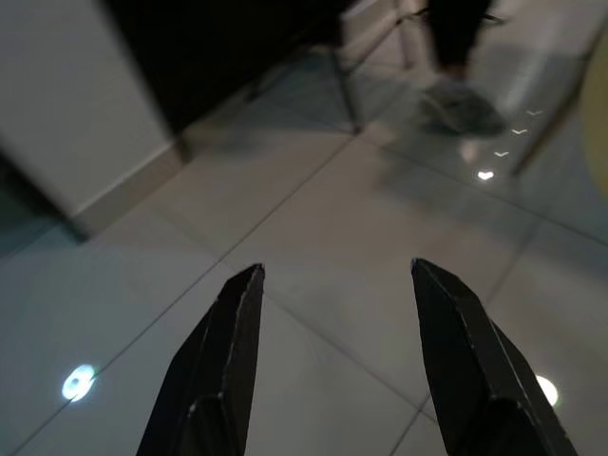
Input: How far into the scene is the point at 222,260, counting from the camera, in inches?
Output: Its depth is about 37.7 in.
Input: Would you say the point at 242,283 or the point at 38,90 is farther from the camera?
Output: I think the point at 38,90.
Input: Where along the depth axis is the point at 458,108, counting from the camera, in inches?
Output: I'd say 40.2 in.
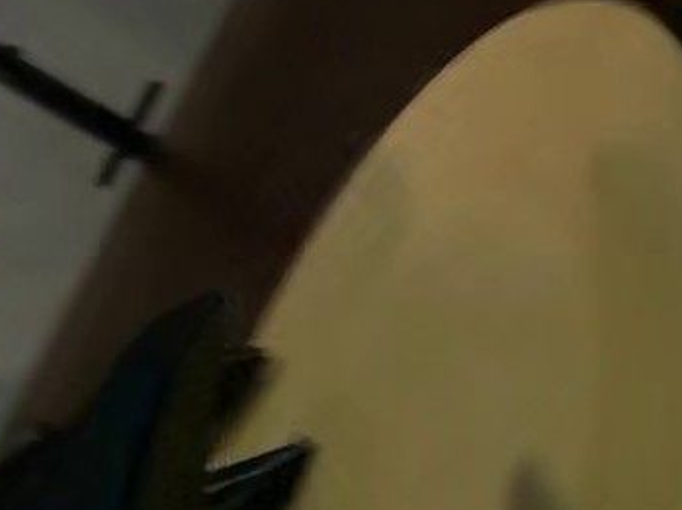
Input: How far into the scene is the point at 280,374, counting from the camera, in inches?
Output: Its depth is about 10.3 in.
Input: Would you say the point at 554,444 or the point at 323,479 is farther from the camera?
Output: I think the point at 323,479.
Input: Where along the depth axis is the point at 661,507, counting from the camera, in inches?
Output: I'd say 3.5 in.
